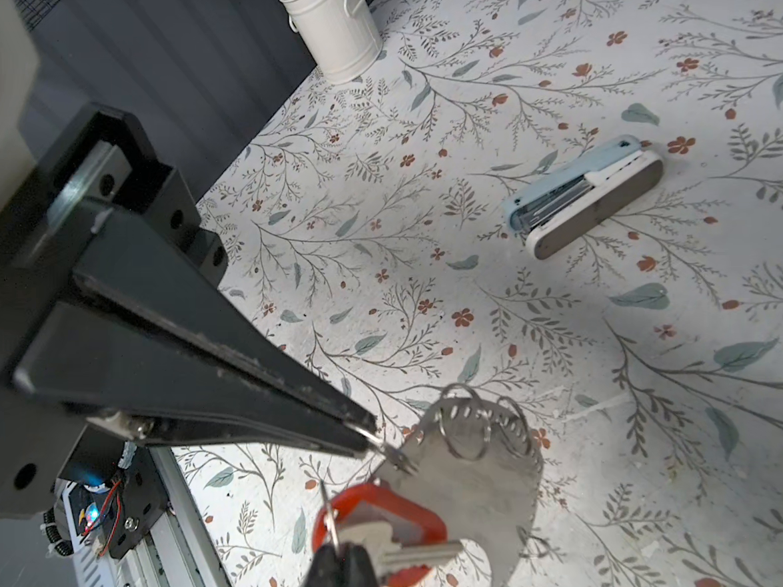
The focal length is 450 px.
Ignore everything else; how wide is the stapler at (573,198)? Spell it out.
Answer: forty-eight millimetres
What's the distance to the white pencil cup at (328,14) from the camera position? Spell it out.
Answer: five hundred forty-five millimetres
